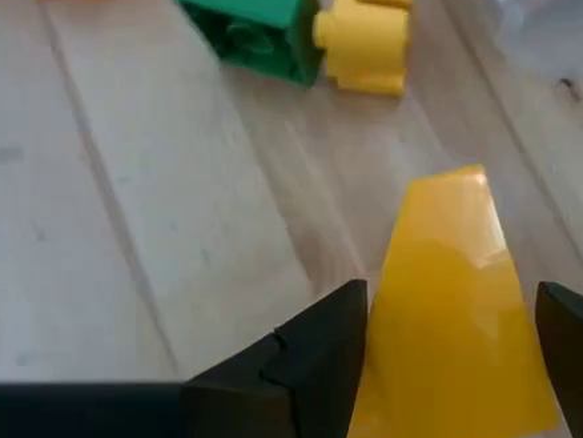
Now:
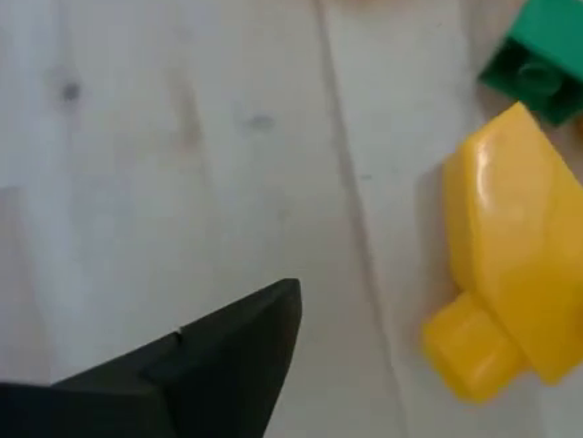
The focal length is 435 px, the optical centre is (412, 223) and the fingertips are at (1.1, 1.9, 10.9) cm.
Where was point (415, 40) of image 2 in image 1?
[154, 41]
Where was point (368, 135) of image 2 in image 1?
[118, 140]
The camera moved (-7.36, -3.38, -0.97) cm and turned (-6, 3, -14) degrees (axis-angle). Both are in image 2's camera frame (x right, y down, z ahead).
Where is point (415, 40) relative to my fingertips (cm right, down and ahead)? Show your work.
In image 1: (154, 41)
Lens distortion: small
Corrected for the turn = (154, 41) rotated by (6, -3, 14) degrees = (169, -89)
Disparity in x = 169 − 415 = -246 px
Pixels from centre = 169 − 412 = -243 px
Depth = (focal length × move right − pixels from centre × move ahead) / disparity = (435 × (-7.36) − (-243) × (-0.97)) / (-246) = (-3201.6 − 235.71) / (-246) = -3437.31 / (-246) = 14.0 cm
Right of the camera = (x − centre x) × depth / focal length = (415 − 412) × 14.0 / 435 = 0.1 cm
Down from the camera = (y − centre y) × depth / focal length = (40 − 223) × 14.0 / 435 = -5.9 cm
From the fingertips = (right, down, depth) − fingertips = (0.1, -5.9, 14.0) − (1.1, 1.9, 10.9) = (-1.0, -7.8, 3.1) cm
Is that point where the fingertips would close? no
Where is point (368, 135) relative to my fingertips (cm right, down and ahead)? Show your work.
In image 1: (118, 140)
Lens distortion: small
Corrected for the turn = (118, 140) rotated by (6, -3, 14) degrees = (110, 10)
Disparity in x = 110 − 368 = -258 px
Pixels from centre = 110 − 412 = -302 px
Depth = (focal length × move right − pixels from centre × move ahead) / disparity = (435 × (-7.36) − (-302) × (-0.97)) / (-258) = (-3201.6 − 292.94) / (-258) = -3494.54 / (-258) = 13.5 cm
Right of the camera = (x − centre x) × depth / focal length = (368 − 412) × 13.5 / 435 = -1.4 cm
Down from the camera = (y − centre y) × depth / focal length = (135 − 223) × 13.5 / 435 = -2.7 cm
From the fingertips = (right, down, depth) − fingertips = (-1.4, -2.7, 13.5) − (1.1, 1.9, 10.9) = (-2.5, -4.6, 2.6) cm
Is that point where the fingertips would close? no
